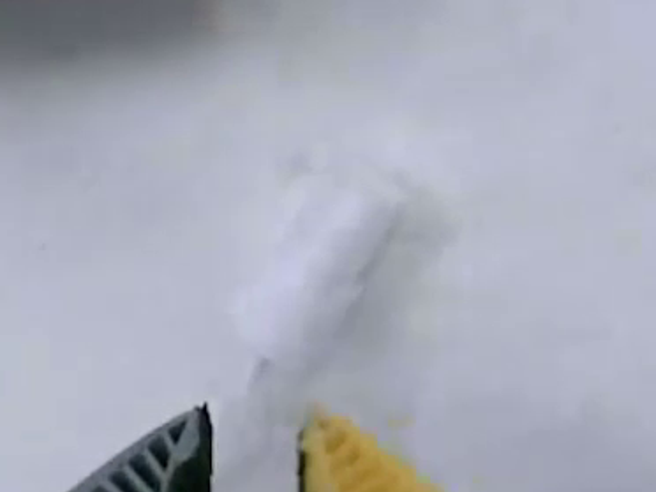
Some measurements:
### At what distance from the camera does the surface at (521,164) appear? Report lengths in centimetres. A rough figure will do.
16 centimetres.

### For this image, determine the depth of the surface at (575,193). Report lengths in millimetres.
162 millimetres.

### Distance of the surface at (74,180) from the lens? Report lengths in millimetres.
196 millimetres.

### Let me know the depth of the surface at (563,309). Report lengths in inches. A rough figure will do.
7 inches.

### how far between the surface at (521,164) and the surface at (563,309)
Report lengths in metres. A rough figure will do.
0.03 metres.

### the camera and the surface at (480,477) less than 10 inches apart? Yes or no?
Yes.

